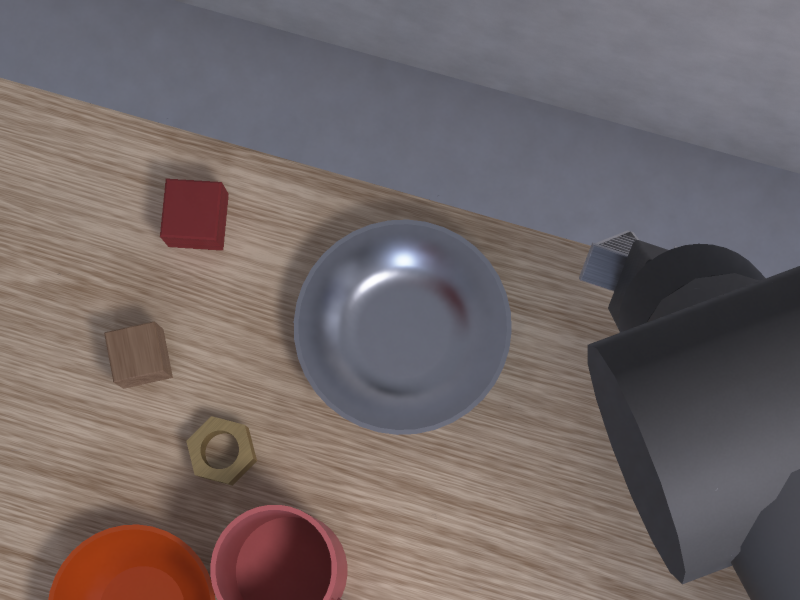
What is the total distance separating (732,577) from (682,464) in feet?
1.627

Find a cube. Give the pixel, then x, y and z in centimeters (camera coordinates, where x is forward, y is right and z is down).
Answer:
(138,355), at (101.1, -16.6, 3.5)

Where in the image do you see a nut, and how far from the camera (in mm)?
[204,438], 1013 mm

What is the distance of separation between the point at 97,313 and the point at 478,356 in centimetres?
25.3

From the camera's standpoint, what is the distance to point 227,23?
1.938 metres

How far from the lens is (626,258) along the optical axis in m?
0.745

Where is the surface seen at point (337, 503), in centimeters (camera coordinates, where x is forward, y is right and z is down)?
(102.2, -4.0, 13.0)

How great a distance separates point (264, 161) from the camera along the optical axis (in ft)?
3.495

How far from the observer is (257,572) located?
1.012 meters

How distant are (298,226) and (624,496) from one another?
27.6 cm

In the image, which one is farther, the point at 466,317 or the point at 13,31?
the point at 13,31

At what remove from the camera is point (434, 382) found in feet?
3.378

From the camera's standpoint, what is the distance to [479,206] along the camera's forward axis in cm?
188.5

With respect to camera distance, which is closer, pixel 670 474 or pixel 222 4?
pixel 670 474

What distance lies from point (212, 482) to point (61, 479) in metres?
0.098

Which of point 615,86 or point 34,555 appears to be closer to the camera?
point 34,555

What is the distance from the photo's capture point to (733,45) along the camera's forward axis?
1.558 meters

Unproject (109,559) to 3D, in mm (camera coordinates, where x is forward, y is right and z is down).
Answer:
(1008, -184, 164)

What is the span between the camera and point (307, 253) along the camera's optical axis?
105.3 centimetres
